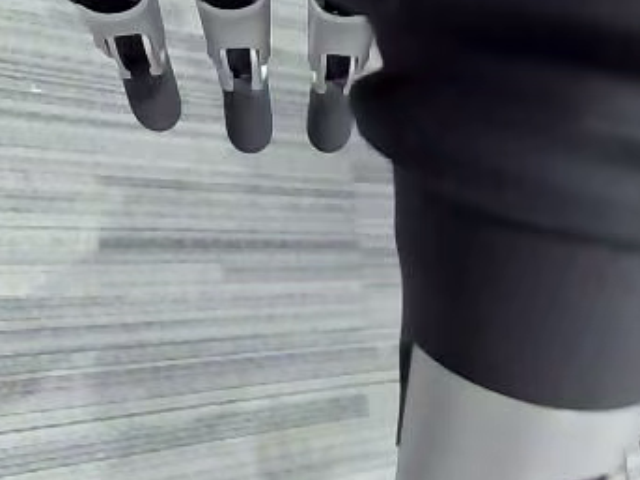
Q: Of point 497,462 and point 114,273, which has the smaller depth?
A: Point 497,462
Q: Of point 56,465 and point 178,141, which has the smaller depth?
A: Point 56,465
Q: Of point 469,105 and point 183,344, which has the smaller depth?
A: Point 469,105
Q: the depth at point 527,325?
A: 0.055 meters
